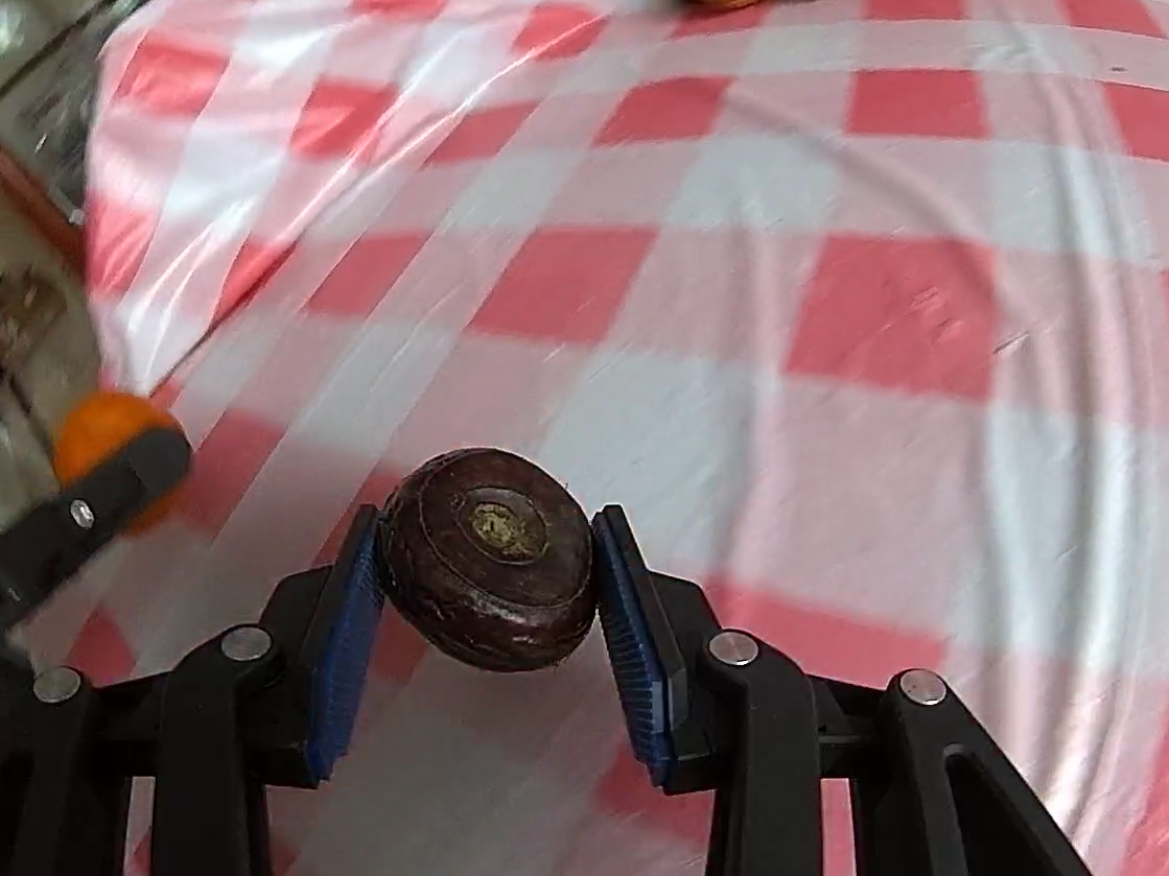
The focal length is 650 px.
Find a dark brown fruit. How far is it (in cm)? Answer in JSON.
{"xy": [482, 538], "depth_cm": 10.2}
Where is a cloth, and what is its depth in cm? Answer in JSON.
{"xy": [922, 307], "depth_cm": 14.1}
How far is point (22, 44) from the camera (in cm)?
115.1
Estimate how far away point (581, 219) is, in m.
0.239
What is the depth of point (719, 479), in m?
0.143
